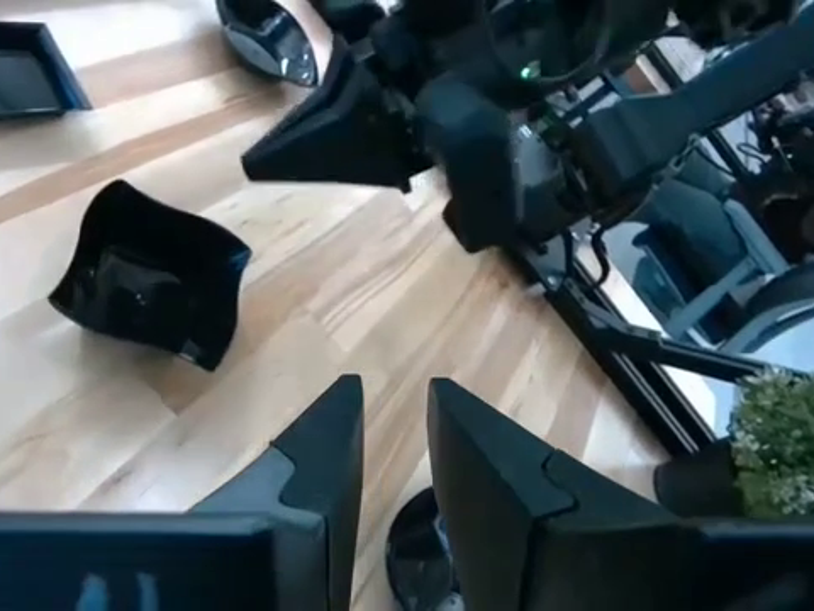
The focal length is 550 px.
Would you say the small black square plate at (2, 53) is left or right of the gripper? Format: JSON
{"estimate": "left"}
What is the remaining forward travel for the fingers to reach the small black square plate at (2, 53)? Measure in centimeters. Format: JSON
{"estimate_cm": 24.8}
